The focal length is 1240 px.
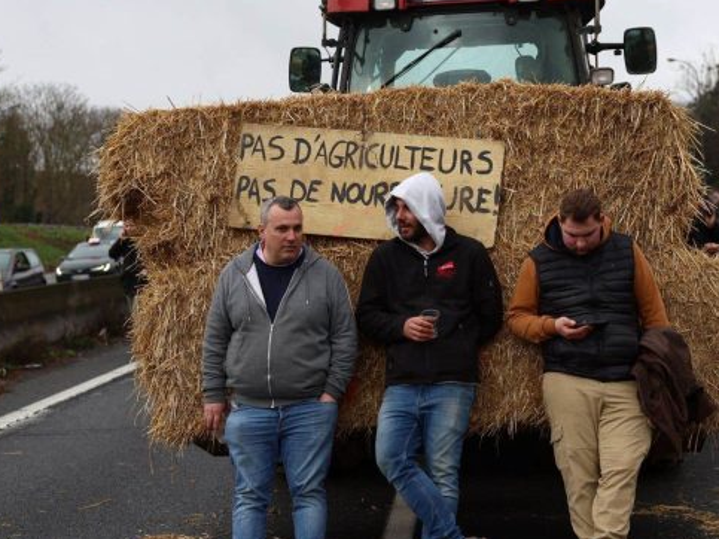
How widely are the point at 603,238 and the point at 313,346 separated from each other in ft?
4.21

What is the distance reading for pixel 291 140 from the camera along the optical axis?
18.5 feet

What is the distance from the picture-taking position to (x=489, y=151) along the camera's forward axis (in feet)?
17.9

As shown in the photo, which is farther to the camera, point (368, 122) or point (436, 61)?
point (436, 61)

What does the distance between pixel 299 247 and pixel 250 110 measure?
2.81ft

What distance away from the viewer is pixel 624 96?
5.42m

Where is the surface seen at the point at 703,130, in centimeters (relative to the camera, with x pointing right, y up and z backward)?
(153, 62, -544)

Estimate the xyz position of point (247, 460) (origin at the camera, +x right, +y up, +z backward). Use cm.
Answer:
(-46, -79, -511)

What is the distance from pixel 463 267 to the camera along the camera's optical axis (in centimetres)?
509

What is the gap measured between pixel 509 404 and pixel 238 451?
1.18 metres

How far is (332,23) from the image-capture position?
873 cm

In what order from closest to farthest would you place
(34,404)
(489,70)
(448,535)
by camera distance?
(448,535) < (489,70) < (34,404)

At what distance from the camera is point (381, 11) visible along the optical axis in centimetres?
840

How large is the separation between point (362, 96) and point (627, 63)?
10.7 ft

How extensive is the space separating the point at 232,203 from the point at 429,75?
9.18ft

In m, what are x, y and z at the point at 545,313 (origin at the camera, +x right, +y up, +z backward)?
(0.78, -0.18, -5.15)

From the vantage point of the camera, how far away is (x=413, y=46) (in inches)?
329

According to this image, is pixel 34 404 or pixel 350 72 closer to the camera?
pixel 350 72

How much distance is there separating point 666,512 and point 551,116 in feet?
7.13

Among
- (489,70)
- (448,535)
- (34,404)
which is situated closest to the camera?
(448,535)

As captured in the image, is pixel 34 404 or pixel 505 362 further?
pixel 34 404

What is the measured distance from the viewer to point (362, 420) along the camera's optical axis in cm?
548

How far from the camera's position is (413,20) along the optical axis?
8.48m
